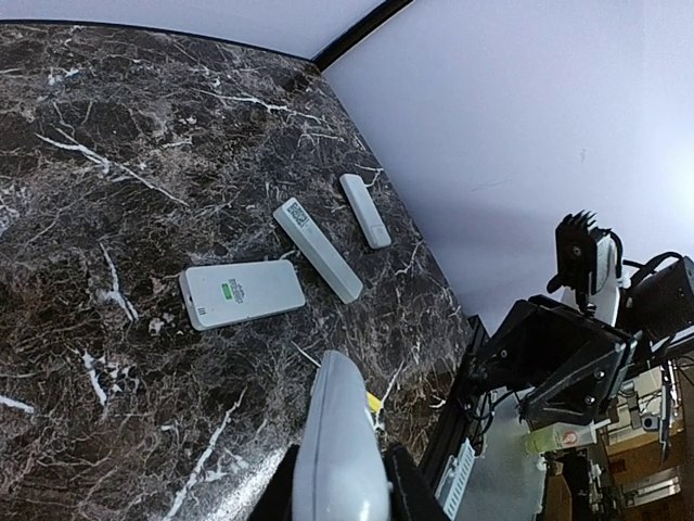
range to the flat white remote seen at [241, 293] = 34 cm
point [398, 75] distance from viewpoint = 77 cm
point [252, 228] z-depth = 41 cm
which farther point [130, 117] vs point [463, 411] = point [463, 411]
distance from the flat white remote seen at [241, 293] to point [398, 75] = 67 cm
